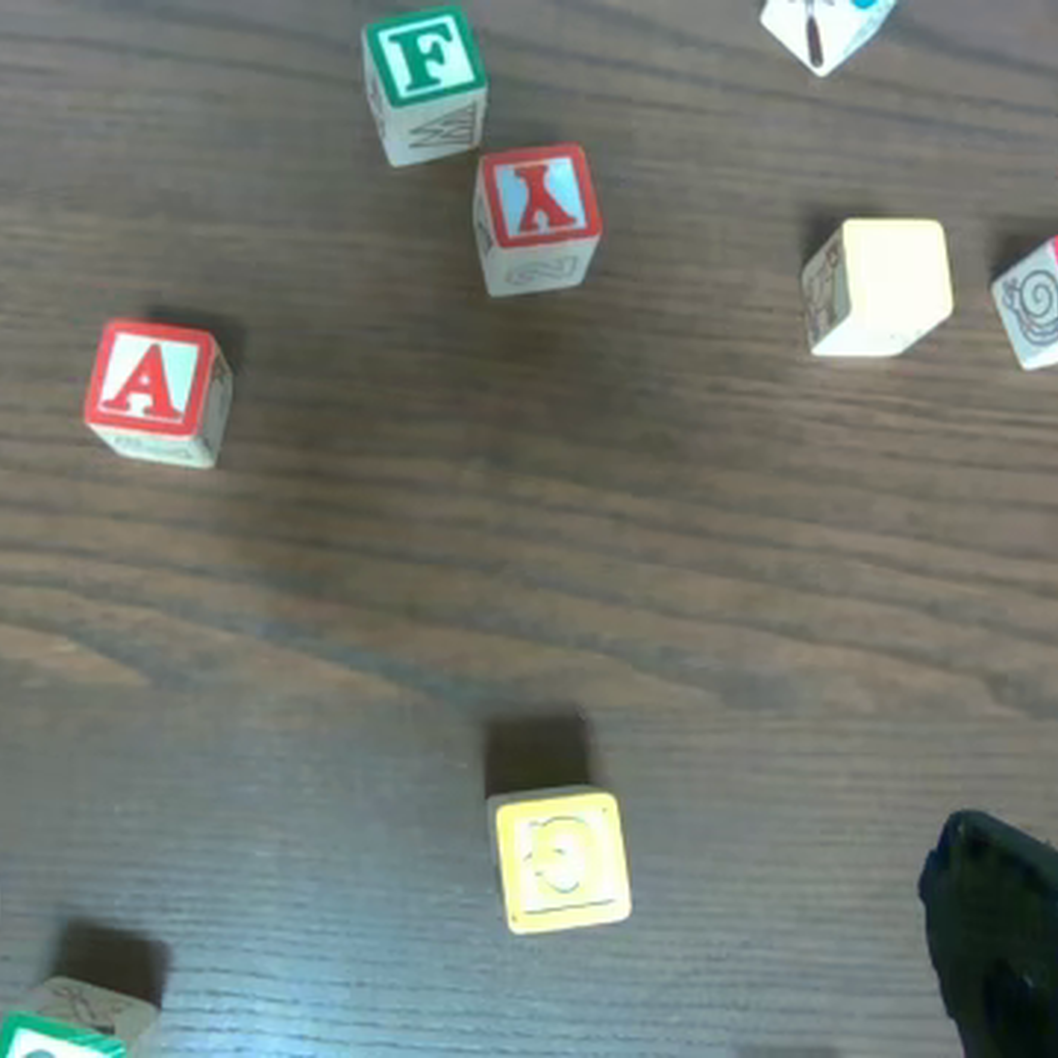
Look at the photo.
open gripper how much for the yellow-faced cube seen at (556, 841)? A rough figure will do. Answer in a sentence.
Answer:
For the yellow-faced cube seen at (556, 841), the width is 3 cm.
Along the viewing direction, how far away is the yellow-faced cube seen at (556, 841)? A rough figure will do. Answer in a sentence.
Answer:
The camera is separated from the yellow-faced cube seen at (556, 841) by 23 cm.
